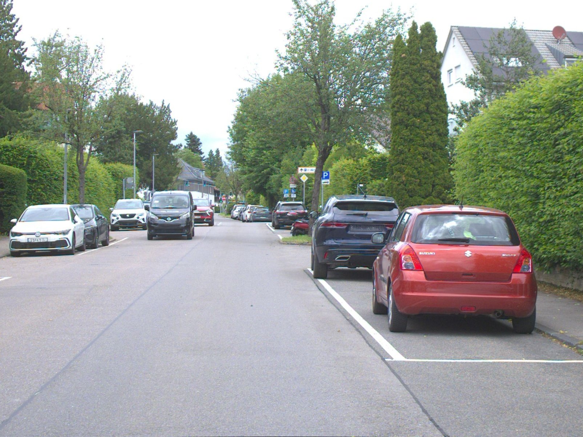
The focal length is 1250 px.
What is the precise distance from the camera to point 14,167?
48369mm

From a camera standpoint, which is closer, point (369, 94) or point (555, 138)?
point (555, 138)

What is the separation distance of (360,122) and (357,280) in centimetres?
2199

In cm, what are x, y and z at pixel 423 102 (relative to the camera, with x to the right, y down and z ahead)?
(448, -392, 4244)

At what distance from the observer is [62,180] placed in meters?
58.3

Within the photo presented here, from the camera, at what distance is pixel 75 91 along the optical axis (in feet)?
153

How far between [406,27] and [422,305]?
32284 mm

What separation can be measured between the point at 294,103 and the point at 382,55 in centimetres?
419

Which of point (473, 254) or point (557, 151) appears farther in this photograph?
point (557, 151)

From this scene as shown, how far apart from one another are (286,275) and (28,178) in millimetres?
25594

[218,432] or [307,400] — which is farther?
[307,400]

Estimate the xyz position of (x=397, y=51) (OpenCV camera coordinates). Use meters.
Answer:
(4.00, -6.26, 47.08)

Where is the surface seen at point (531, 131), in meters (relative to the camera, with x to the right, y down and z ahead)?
(4.00, -1.44, 20.85)

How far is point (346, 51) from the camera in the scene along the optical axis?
45759 millimetres

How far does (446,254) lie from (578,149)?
395cm

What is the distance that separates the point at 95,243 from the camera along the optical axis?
1484 inches

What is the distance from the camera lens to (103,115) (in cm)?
4804

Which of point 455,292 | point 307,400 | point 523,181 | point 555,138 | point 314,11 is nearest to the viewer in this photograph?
point 307,400

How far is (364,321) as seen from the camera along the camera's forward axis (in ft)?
52.3

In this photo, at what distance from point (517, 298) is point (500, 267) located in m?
0.39

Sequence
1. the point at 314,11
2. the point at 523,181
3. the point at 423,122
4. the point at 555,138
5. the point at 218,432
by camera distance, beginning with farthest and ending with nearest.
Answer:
1. the point at 314,11
2. the point at 423,122
3. the point at 523,181
4. the point at 555,138
5. the point at 218,432

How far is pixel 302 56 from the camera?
48.4 meters

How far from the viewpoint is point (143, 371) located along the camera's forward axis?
1107 cm
